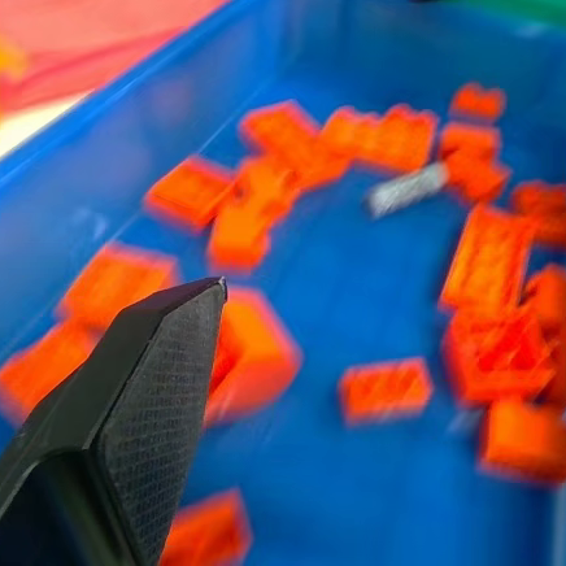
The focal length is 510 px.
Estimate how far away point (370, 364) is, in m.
0.203
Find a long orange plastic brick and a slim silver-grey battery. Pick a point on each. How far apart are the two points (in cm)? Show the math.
Long orange plastic brick: at (393, 390), depth ≈ 19.0 cm
Slim silver-grey battery: at (390, 196), depth ≈ 25.1 cm
Offset in the image plane ≈ 7.9 cm
Depth offset = 25.1 − 19.0 = 6.1 cm
Distance = √(offset in the image plane² + depth offset²) = √(7.9² + 6.1²) = 10.0 cm
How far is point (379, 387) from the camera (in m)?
0.189
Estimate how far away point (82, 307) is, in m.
0.187
